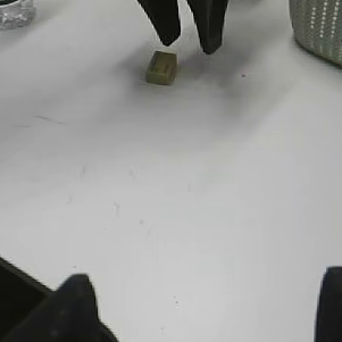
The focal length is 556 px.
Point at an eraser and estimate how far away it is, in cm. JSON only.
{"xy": [164, 67], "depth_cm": 50.4}
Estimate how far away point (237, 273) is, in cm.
38.8
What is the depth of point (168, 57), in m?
0.51
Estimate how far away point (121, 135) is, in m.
0.47
